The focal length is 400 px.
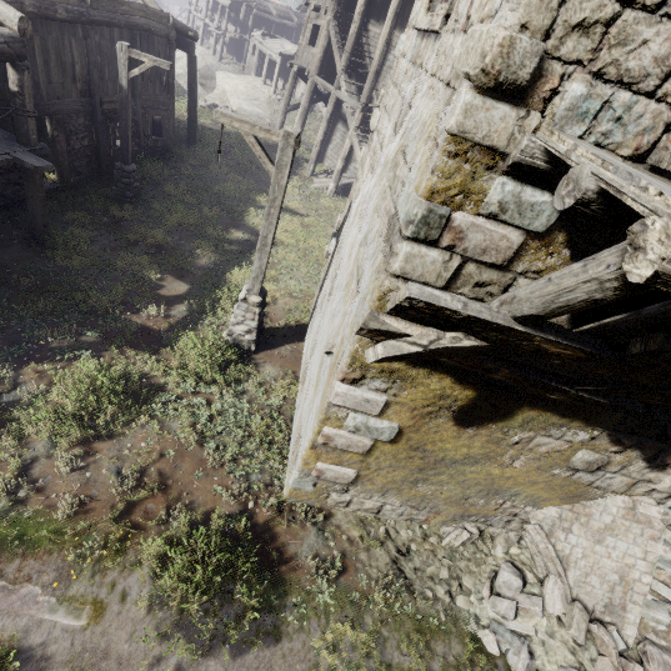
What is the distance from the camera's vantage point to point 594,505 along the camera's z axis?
658cm

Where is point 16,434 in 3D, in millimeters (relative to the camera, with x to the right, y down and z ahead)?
(-5559, 1721, 6803)

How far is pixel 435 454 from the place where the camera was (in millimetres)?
5989

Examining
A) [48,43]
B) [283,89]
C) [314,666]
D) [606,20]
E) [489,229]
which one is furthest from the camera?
[283,89]

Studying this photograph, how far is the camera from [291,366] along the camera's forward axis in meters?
9.70

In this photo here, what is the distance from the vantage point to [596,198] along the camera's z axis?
2558mm

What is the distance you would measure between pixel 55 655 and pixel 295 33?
49.9 m

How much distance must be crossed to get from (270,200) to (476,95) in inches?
205

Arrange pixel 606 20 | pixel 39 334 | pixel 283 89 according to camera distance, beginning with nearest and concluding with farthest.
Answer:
pixel 606 20
pixel 39 334
pixel 283 89

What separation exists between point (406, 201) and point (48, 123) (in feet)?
46.6

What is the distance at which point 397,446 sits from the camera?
233 inches

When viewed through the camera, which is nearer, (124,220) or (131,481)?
(131,481)

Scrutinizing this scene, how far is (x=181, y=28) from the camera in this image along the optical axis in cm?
1660

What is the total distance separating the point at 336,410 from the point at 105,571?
3915 mm

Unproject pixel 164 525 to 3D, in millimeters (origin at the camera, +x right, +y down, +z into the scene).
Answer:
(-2681, 2968, 6171)

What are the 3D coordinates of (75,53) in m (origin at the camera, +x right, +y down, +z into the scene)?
(-8.25, -8.95, 12.42)

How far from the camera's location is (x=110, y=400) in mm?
7490

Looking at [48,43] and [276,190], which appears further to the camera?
[48,43]

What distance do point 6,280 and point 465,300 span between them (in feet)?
37.1

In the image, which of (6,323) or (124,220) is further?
(124,220)

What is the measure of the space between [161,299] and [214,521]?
6651 mm

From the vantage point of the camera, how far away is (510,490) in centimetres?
650

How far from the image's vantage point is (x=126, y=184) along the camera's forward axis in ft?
45.8
